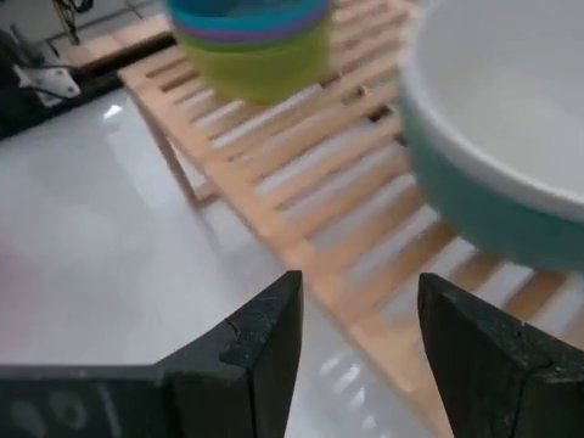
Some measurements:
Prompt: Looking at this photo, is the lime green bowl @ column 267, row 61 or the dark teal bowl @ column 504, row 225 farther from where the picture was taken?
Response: The lime green bowl

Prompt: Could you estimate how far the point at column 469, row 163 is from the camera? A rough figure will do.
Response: 13 centimetres

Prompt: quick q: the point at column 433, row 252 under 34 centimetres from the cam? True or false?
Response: True

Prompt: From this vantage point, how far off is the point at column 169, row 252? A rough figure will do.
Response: 45 centimetres

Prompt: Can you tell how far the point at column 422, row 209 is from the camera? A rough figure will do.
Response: 23 centimetres

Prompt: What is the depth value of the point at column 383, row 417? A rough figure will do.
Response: 32 centimetres

